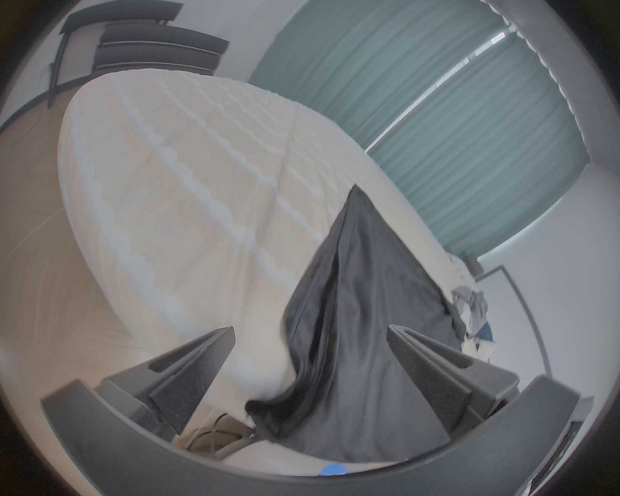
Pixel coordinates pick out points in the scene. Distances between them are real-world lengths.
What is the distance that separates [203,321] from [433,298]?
0.457m

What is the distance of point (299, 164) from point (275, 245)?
18.0cm

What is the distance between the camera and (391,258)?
0.930 ft

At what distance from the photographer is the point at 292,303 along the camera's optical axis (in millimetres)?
129

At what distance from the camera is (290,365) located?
104 mm

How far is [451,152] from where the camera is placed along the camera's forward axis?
42.23 inches

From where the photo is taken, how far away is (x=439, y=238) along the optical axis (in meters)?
1.527

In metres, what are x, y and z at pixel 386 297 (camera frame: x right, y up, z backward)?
(0.105, -0.067, -0.213)

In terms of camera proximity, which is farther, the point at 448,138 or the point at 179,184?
the point at 448,138

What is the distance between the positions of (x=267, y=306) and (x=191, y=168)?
143 mm

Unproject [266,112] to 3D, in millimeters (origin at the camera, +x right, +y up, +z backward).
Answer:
(-102, 323, -325)

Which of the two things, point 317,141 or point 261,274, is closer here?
point 261,274

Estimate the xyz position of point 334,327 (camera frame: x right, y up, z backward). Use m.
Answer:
(0.021, -0.067, -0.134)

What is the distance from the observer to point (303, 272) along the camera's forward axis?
0.156m

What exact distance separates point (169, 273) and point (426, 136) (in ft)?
5.939

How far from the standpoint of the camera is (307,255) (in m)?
0.171

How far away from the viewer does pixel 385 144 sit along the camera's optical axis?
1316 mm

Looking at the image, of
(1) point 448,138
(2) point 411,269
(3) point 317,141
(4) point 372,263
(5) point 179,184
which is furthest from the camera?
(1) point 448,138

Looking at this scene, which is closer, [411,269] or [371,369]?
[371,369]

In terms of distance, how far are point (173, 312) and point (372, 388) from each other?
17.9cm

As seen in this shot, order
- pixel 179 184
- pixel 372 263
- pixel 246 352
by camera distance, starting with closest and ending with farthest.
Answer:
pixel 246 352, pixel 179 184, pixel 372 263

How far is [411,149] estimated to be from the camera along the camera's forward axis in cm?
123.3

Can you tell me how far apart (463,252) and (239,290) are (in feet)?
7.425
